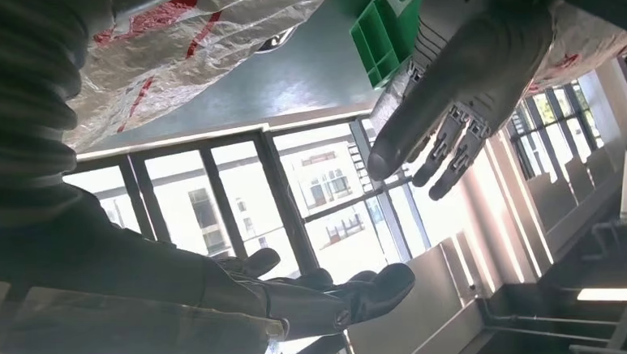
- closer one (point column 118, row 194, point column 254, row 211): point column 118, row 194
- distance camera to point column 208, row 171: 10 feet
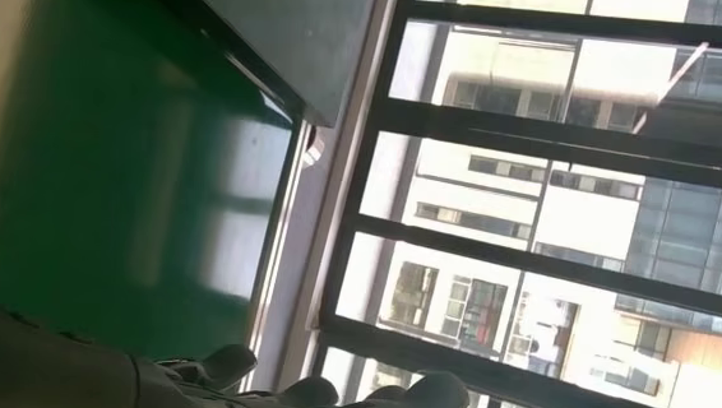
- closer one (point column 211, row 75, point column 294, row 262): point column 211, row 75
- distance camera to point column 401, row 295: 9 feet
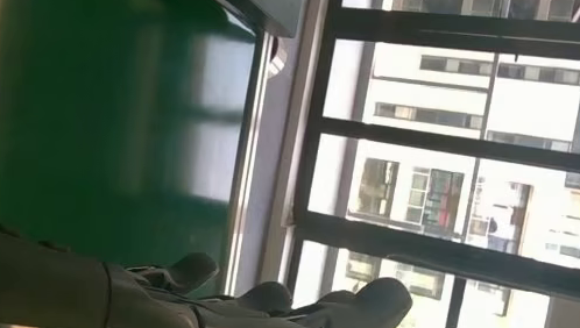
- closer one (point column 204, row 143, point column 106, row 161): point column 106, row 161
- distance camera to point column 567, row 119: 8 feet
